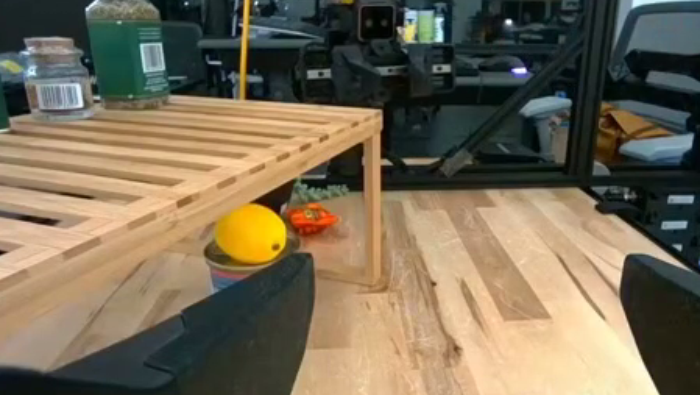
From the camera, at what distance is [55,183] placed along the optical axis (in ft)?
0.82

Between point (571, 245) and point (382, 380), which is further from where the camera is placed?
point (571, 245)

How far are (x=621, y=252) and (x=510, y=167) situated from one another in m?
0.27

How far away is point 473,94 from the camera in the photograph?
3.779 ft

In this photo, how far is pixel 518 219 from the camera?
2.057 feet

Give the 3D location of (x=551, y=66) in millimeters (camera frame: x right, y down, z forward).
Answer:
(292, -190, 699)

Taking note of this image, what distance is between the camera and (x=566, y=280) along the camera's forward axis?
481 millimetres

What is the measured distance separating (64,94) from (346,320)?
278 mm

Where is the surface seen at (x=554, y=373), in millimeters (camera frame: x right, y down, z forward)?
(150, 129, 355)

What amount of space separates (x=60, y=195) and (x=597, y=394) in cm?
34.1

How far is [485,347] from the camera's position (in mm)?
389

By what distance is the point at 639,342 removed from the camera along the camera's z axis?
0.09 meters

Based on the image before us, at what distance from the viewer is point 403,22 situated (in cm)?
58.8

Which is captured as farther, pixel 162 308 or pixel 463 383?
pixel 162 308

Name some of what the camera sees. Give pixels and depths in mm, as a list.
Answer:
- yellow lemon [251, 242]: 433 mm
- green round jar [127, 38]: 431 mm

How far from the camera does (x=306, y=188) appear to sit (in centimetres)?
72.4

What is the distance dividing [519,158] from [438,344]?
51.0 centimetres

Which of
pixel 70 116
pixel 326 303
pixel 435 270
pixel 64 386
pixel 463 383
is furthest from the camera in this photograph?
pixel 435 270
